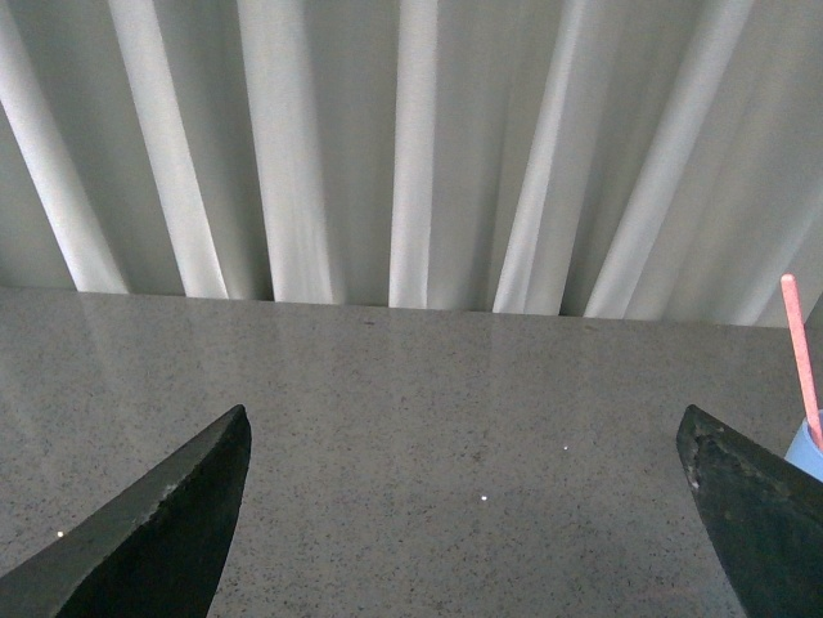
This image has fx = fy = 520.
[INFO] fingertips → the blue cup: 0.36m
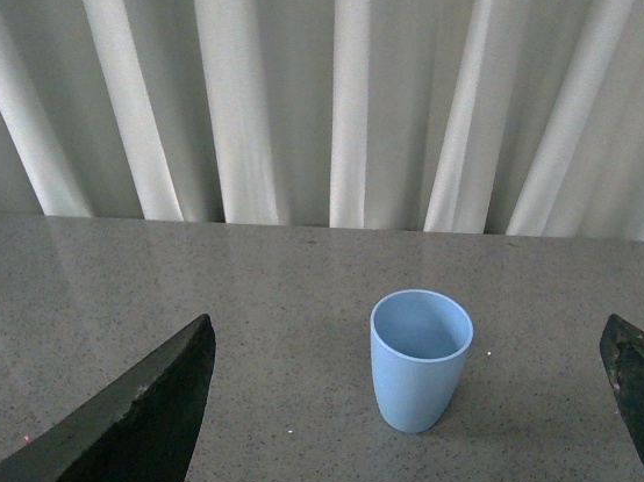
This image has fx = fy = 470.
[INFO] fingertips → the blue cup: 0.31m
